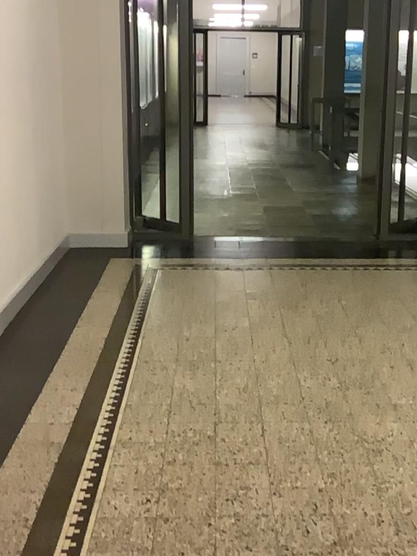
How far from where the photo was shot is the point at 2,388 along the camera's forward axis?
423 cm

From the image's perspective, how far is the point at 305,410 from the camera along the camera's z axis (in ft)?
13.0

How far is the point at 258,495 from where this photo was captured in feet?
10.5

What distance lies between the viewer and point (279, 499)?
317 centimetres

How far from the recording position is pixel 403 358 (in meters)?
4.63

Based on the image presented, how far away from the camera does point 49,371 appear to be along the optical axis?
444 centimetres

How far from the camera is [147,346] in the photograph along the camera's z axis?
15.8 feet

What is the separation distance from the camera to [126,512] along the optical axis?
10.2 ft
